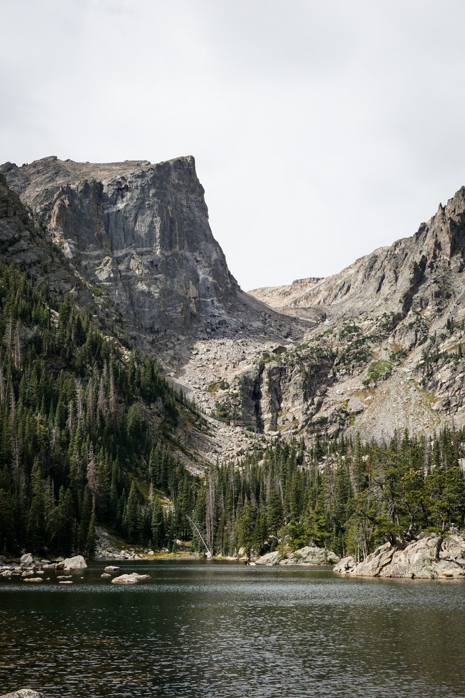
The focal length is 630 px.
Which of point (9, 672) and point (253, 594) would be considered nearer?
point (9, 672)

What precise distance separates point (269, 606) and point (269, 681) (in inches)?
1263

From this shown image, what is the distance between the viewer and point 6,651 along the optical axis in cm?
4000

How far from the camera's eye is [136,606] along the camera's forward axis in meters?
64.1

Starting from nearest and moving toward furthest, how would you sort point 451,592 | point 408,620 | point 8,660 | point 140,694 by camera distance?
point 140,694, point 8,660, point 408,620, point 451,592

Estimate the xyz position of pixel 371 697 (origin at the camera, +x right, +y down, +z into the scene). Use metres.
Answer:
(6.78, 17.00, 30.64)

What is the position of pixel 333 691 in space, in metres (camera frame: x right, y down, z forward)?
(5.14, 17.47, 32.00)

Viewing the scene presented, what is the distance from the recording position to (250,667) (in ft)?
123

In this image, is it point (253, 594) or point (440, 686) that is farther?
point (253, 594)

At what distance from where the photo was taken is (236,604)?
219 ft

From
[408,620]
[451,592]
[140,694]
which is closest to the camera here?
[140,694]

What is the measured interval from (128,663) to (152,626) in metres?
14.5

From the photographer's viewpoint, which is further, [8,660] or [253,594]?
[253,594]

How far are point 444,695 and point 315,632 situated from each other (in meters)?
19.1

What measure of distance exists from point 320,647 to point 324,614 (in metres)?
15.8

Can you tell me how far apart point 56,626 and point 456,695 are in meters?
32.2

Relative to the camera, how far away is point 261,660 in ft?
129

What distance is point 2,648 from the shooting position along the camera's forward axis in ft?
134

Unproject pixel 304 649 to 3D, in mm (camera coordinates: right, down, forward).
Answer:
(4864, 20221, 42188)

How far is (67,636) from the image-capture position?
150 ft

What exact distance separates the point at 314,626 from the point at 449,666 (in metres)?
16.7

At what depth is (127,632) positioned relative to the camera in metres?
48.4

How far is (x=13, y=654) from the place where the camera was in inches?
1543
